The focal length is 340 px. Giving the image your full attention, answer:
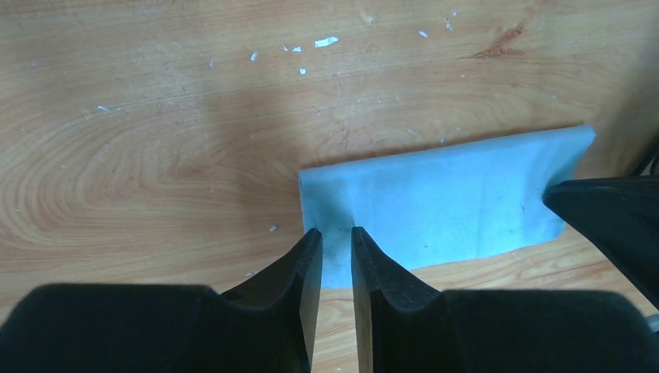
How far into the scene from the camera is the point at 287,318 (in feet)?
0.206

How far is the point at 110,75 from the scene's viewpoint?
0.362 ft

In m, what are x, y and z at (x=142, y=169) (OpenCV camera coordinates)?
(-0.072, -0.008, 0.125)

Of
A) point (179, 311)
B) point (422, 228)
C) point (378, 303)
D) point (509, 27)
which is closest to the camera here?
point (179, 311)

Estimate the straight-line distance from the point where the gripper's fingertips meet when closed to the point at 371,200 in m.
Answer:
0.022

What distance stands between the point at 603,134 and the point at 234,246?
190mm

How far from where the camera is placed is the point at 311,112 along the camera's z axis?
0.428 feet

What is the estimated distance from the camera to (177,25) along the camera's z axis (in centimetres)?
10.9

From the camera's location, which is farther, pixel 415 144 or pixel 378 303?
pixel 415 144

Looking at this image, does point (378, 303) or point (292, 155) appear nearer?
point (378, 303)

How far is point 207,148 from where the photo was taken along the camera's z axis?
0.417ft

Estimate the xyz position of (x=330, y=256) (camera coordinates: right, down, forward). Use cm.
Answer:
(-0.2, 3.1, 15.8)

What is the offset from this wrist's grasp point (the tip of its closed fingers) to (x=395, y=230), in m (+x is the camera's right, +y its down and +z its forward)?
(0.029, 0.001, 0.011)

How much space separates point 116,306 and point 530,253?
0.209 meters

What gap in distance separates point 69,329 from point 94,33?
110 millimetres

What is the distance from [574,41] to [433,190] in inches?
3.48

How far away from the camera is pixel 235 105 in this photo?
12.3 cm

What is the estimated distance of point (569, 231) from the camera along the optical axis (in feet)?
0.630

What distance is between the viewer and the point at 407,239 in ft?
0.538

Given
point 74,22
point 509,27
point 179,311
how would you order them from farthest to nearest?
point 509,27, point 74,22, point 179,311

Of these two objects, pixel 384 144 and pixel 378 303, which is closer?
pixel 378 303

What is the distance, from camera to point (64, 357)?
0.029 meters

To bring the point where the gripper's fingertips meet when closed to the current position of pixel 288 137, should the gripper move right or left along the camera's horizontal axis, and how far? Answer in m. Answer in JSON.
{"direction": "left", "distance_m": 0.018}

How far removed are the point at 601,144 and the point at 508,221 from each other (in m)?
0.062

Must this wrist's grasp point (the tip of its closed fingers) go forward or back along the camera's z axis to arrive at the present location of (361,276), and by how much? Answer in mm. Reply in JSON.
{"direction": "back", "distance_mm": 56}

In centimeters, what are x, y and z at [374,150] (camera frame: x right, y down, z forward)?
(1.6, -1.7, 14.3)
